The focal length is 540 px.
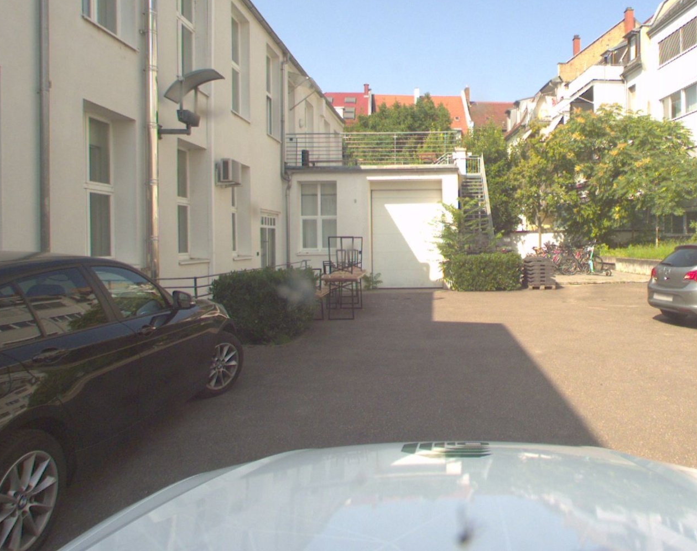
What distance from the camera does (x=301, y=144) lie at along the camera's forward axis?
68.7 ft

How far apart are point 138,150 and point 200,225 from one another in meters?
2.96

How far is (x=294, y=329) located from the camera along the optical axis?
845 cm

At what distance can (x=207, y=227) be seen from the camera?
489 inches

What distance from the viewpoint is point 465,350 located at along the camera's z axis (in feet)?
23.4

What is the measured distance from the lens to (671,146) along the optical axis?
2166 centimetres

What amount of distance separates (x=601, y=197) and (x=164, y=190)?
18726 mm

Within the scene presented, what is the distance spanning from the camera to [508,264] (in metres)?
15.2

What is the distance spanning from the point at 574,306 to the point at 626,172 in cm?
1238

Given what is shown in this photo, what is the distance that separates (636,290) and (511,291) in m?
3.56

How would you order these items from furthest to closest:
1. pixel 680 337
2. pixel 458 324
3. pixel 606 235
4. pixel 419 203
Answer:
pixel 606 235, pixel 419 203, pixel 458 324, pixel 680 337

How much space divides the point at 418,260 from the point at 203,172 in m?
8.40

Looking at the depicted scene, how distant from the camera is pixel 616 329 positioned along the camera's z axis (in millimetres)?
8329

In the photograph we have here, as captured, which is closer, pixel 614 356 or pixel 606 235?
pixel 614 356

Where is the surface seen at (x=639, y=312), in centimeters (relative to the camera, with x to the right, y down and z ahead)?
(596, 76, 1020)

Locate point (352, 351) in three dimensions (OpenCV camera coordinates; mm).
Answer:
(114, 984, 7261)

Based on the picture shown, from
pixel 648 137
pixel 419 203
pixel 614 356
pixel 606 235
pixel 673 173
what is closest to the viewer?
pixel 614 356

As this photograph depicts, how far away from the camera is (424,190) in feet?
59.6

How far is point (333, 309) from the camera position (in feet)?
38.4

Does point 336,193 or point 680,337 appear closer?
point 680,337

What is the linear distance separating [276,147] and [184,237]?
236 inches

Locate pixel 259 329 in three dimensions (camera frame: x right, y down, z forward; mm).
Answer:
(-1207, 765, 8216)

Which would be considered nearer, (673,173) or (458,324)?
(458,324)
